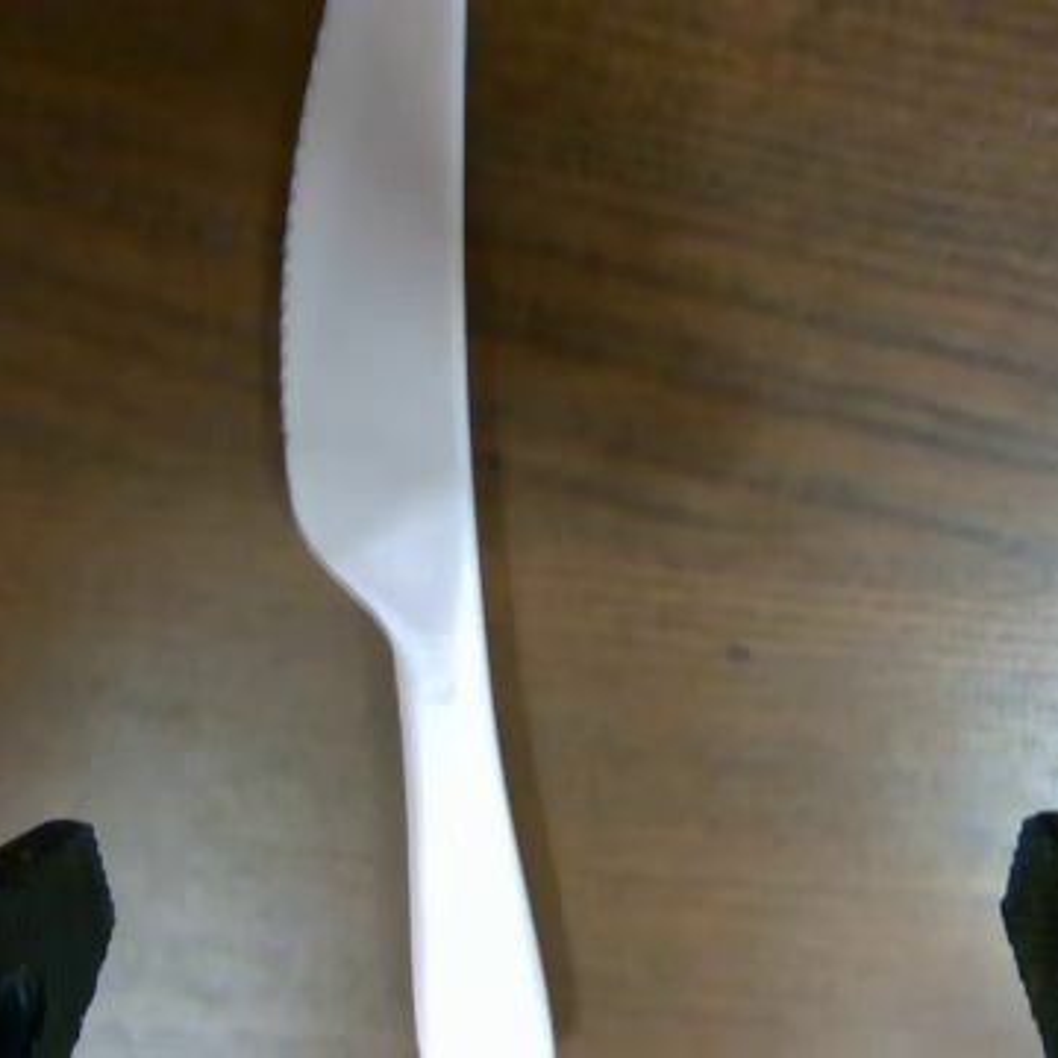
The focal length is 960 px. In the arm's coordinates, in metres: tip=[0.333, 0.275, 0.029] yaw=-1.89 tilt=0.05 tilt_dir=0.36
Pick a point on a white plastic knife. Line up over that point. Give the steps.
White plastic knife: pixel (374, 386)
Where the gripper would land: (566, 667)
Offset right in the picture ≈ -0.022 m
Offset up in the picture ≈ 0.039 m
Picture right, in the arm's axes = (cos(yaw), sin(yaw)) = (cos(-1.89), sin(-1.89)) = (-0.314, -0.949)
Picture up, in the arm's axes = (-sin(yaw), cos(yaw)) = (0.949, -0.314)
Move = offset right · picture right + offset up · picture up = -0.022 · (-0.314, -0.949) + 0.039 · (0.949, -0.314) = (0.044, 0.009) m
New position = tip + move = (0.333, 0.275) + (0.044, 0.009) = (0.377, 0.284) m
Distance to move = √(0.044² + 0.009²) = 0.045 m
Lined up before the move (within 0.02 m)? 0.045 ≥ 0.02, so no
